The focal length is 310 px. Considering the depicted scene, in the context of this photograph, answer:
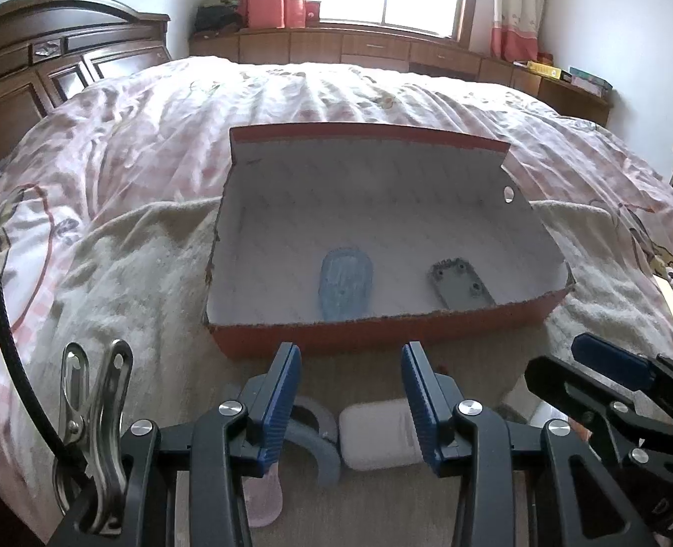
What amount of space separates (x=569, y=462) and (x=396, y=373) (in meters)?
0.159

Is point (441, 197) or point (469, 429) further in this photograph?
point (441, 197)

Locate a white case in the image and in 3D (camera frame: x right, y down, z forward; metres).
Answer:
(378, 435), at (0.023, 0.095, 0.161)

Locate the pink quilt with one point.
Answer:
(352, 91)

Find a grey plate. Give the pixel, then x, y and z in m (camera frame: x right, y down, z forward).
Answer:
(460, 282), at (0.106, 0.008, 0.247)

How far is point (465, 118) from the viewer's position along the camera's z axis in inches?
18.92

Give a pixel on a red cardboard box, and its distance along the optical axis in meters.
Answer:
[378,332], 0.186 meters

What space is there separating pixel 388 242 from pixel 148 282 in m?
0.221

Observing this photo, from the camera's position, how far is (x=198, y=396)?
18.2cm

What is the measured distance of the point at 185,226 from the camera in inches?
11.18

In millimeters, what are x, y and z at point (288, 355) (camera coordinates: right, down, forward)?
(-18, 30, 110)

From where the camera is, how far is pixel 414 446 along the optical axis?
0.156 metres

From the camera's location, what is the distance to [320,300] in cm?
22.9

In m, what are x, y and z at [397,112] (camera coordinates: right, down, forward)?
(0.099, -0.272, 0.460)

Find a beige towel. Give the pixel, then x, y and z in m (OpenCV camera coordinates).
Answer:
(118, 295), at (-0.189, 0.020, 0.217)

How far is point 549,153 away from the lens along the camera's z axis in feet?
1.384

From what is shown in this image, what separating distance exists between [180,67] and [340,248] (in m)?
0.991

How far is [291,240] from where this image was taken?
27.5cm

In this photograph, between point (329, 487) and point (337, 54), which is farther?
point (337, 54)

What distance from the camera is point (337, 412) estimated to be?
186mm

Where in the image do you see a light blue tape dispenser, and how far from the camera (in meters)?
[345, 282], 0.235 meters

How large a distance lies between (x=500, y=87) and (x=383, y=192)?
56.29 inches

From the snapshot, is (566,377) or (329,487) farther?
(329,487)
